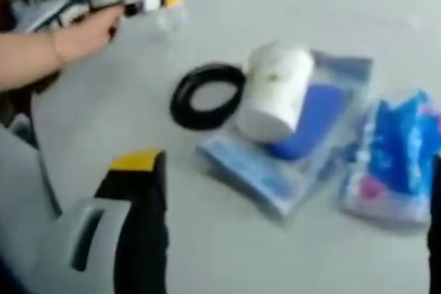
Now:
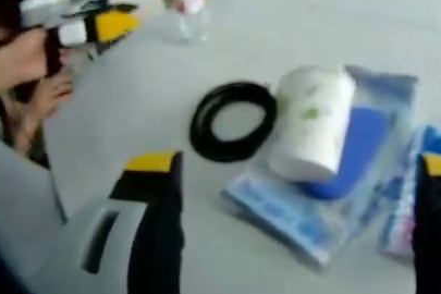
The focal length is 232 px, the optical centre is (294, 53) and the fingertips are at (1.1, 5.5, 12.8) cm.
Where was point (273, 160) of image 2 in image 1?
[240, 119]
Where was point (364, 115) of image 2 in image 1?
[323, 91]
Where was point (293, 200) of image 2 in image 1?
[259, 159]
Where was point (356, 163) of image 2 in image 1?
[315, 131]
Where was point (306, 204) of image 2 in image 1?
[270, 162]
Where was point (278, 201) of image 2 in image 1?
[245, 158]
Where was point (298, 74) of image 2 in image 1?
[264, 49]
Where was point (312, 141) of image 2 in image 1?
[272, 99]
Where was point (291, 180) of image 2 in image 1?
[257, 141]
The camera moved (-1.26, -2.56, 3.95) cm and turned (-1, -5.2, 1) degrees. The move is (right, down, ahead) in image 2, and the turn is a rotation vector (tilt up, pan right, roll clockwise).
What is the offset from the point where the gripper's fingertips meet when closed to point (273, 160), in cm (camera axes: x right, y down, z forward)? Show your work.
Match in image 1: (240, 119)
Lens distortion: too large to triangulate
Estimated depth ≈ 16.1 cm
Right of the camera ≈ -1.5 cm
Down from the camera ≈ 8.1 cm
Offset = (right, down, depth) - fingertips = (-1.5, 8.1, 16.1) - (1.1, 5.5, 12.8) = (-2.6, 2.6, 3.3) cm
Is that point where the fingertips would close? no
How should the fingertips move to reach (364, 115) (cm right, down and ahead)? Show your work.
Match in image 1: (323, 91)
Lens distortion: too large to triangulate
Estimated depth ≈ 22.9 cm
Right of the camera ≈ 7.3 cm
Down from the camera ≈ 6.6 cm
Offset = (right, down, depth) - fingertips = (7.3, 6.6, 22.9) - (1.1, 5.5, 12.8) = (6.2, 1.1, 10.1) cm
Is that point where the fingertips would close? no
